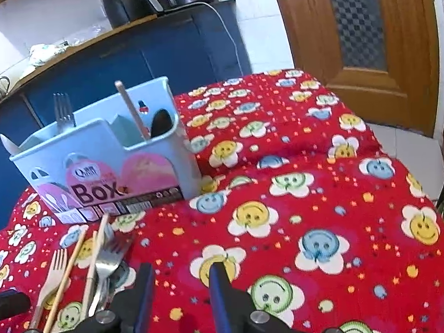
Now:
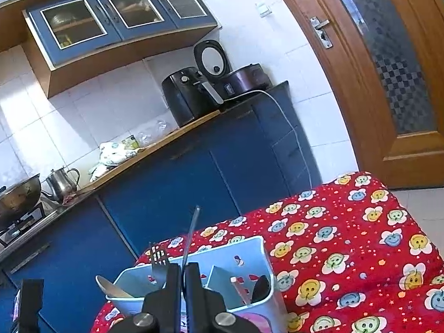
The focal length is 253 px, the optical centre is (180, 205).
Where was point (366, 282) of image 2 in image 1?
[289, 145]
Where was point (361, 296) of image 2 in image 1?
[284, 160]
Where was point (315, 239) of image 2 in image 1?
[236, 111]
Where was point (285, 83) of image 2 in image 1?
[232, 1]
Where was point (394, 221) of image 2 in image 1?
[324, 102]
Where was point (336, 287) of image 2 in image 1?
[254, 147]
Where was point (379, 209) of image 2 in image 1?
[308, 93]
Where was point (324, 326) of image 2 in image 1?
[240, 183]
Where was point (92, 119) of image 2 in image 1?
[26, 28]
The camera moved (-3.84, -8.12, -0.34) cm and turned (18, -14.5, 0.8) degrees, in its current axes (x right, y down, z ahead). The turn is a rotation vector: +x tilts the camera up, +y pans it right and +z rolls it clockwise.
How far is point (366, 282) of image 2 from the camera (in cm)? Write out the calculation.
Match in image 1: (289, 145)
Lens distortion: too large to triangulate
Depth ≈ 22.5 cm
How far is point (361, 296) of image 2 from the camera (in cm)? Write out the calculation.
Match in image 1: (284, 160)
Lens distortion: too large to triangulate
Depth ≈ 22.5 cm
